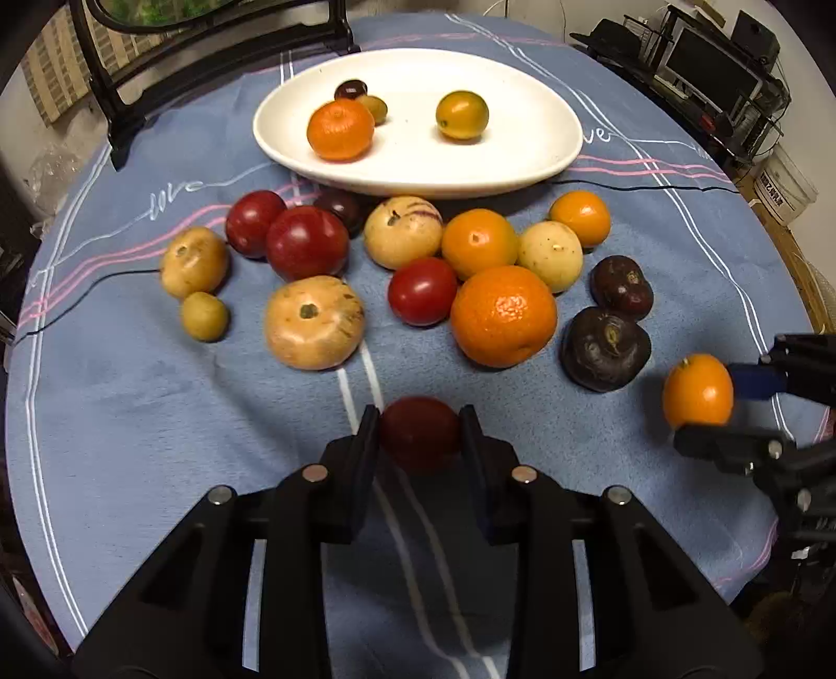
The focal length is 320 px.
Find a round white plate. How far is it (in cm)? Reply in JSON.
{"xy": [532, 135], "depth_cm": 21.4}
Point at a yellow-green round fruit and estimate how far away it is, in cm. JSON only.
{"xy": [204, 317], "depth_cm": 13.6}
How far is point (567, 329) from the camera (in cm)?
14.6
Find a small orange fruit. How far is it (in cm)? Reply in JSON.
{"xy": [503, 314], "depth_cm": 11.9}
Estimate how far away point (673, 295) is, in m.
0.166
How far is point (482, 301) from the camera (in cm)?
12.1
